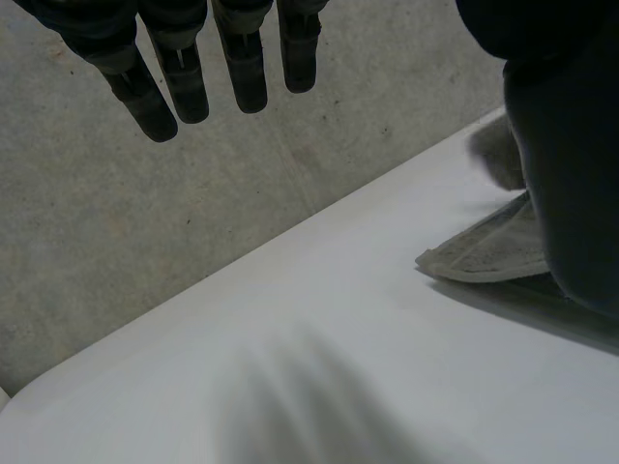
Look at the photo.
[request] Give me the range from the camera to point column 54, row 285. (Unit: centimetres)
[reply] 58.7
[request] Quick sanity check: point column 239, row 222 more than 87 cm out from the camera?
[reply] no
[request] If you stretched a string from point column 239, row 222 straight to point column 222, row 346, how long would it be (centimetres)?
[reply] 32.3
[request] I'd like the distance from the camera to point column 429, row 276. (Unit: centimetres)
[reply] 33.2
